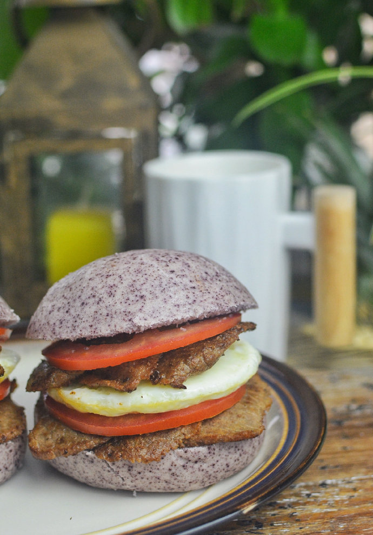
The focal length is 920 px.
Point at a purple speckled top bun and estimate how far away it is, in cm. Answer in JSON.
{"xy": [137, 296], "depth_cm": 38.9}
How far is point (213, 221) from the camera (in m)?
0.55
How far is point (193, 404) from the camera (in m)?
0.40
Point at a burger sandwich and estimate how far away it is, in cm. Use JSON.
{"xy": [147, 374], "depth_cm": 38.9}
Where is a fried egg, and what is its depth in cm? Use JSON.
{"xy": [166, 393], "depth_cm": 39.1}
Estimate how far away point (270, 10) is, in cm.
72.5
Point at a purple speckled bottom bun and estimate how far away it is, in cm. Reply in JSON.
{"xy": [163, 470], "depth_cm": 38.8}
